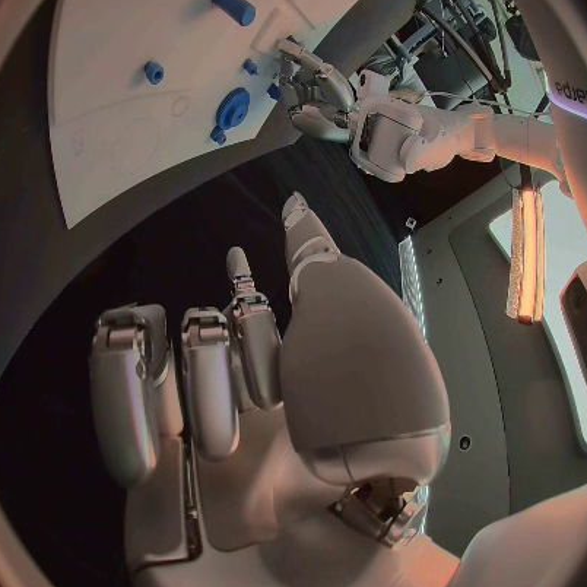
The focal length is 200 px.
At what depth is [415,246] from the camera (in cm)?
225.2

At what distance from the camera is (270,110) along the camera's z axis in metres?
0.34

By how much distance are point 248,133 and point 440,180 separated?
279.8 cm

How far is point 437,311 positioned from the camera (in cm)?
144.1

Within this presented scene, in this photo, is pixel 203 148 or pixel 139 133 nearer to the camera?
pixel 139 133

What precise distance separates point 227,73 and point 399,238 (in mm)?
2886

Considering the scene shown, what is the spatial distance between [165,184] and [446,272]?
2.16 meters

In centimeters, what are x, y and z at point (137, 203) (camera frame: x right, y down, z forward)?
(-23.4, -10.7, 22.8)

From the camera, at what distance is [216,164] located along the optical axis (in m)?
0.36

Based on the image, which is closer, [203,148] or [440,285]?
[203,148]

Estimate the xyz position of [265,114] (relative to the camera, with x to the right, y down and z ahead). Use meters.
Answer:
(-0.059, -0.300, 0.343)

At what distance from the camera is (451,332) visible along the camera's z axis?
3.999 ft

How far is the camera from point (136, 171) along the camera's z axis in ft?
0.57

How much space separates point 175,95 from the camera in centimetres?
14.4

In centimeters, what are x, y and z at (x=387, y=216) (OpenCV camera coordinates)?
(132.1, -85.5, 249.2)

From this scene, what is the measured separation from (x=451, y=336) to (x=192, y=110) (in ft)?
5.69

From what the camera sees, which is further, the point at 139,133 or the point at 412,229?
the point at 412,229

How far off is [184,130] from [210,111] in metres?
0.04

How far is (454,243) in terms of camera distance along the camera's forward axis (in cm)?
169.2

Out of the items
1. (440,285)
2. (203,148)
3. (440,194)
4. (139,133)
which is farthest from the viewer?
(440,194)

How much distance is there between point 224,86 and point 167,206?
7.92 inches

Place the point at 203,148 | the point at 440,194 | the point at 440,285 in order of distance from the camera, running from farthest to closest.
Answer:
the point at 440,194 > the point at 440,285 > the point at 203,148

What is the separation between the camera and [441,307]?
1.42 m
